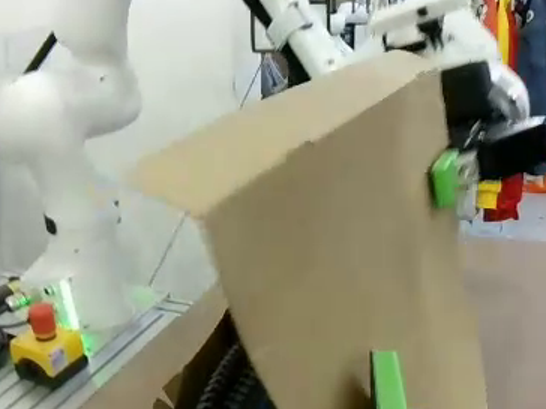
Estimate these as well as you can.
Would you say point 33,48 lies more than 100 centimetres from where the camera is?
Yes
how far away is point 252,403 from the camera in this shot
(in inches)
10.5 inches
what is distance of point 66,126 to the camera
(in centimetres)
69.6 centimetres
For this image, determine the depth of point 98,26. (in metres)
0.750 metres
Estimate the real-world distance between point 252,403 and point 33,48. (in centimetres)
227.8 centimetres
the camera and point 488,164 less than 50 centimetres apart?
Yes
